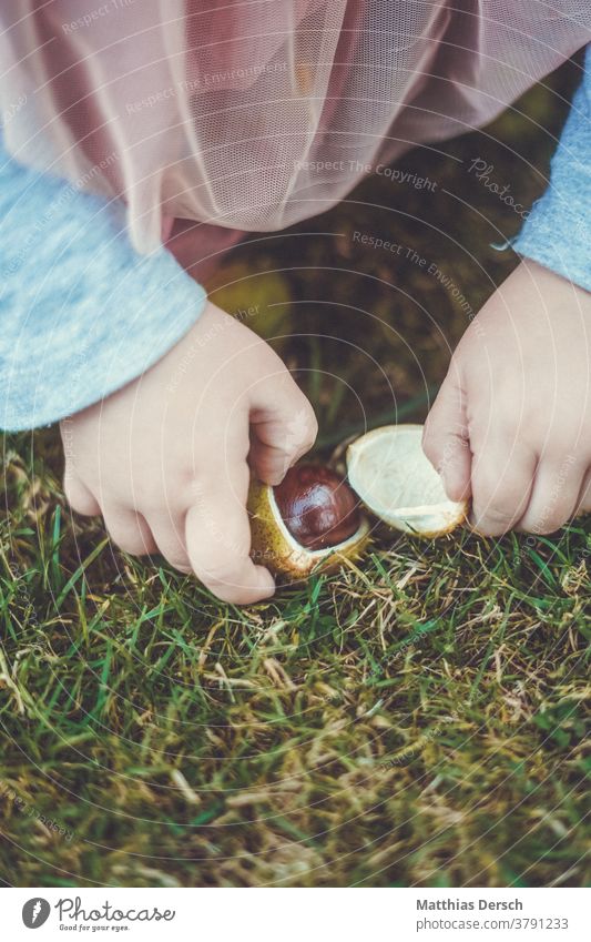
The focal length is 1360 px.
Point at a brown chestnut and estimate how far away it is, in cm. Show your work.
Pixel: (317, 506)
Edge pixels: (286, 474), (347, 538)
Span in pixels = √((347 − 286)² + (538 − 474)²) = 88 px
True span ≈ 2.5 cm
Distance = focal length × true span / span in pixels = 1360 × 2.5 / 88 = 38.6 cm
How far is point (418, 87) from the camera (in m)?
0.381
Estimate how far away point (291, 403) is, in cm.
38.2
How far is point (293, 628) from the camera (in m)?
0.383
